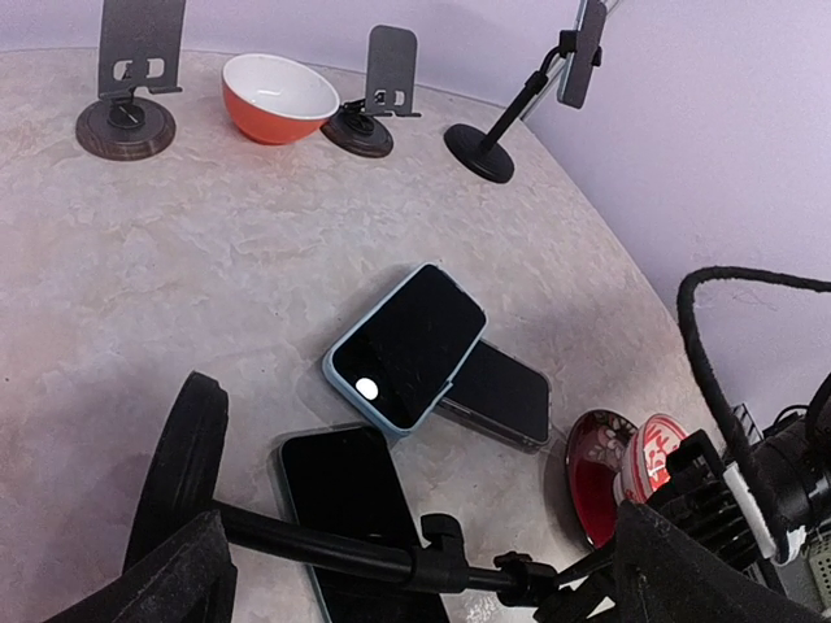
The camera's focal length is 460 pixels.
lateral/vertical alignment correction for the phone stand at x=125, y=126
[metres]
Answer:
0.25 meters to the left, then 0.09 meters up
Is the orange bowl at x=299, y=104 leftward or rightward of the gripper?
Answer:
left
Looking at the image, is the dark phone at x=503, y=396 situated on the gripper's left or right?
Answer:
right
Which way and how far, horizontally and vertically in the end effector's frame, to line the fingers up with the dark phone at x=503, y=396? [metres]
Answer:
0.07 meters to the right, then 0.13 meters down
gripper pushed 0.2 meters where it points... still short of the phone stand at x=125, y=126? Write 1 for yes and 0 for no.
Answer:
1
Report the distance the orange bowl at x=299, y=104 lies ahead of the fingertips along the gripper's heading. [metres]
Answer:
0.41 meters
